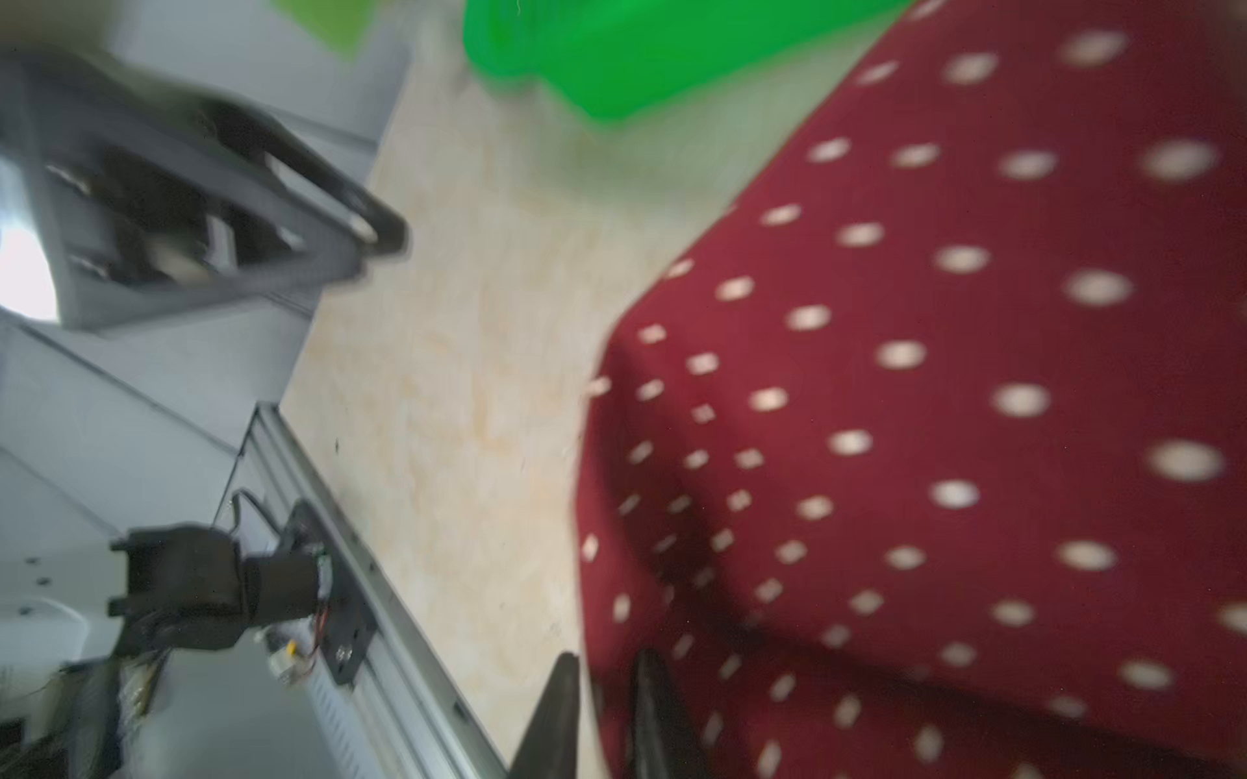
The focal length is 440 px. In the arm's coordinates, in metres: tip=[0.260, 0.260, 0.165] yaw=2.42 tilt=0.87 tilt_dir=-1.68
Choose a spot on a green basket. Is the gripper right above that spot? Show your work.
Green basket: at (617, 52)
Going straight down, the gripper lands at: (617, 650)
Gap right in the image: about -0.055 m
Gap up in the image: about 0.258 m
Image right, in the arm's axes = (cos(yaw), sin(yaw)) = (cos(2.42), sin(2.42)) = (-0.751, 0.661)
Image up, in the arm's axes = (-sin(yaw), cos(yaw)) = (-0.661, -0.751)
Move = gap right * image right + gap up * image up = -0.055 * (-0.751, 0.661) + 0.258 * (-0.661, -0.751) = (-0.129, -0.230) m
New position = tip + move = (0.260, 0.260) + (-0.129, -0.230) = (0.131, 0.030) m
Distance to move = sqrt((-0.129)^2 + (-0.230)^2) = 0.264 m
Lined up (within 0.02 m)? 0.264 >= 0.02, so no
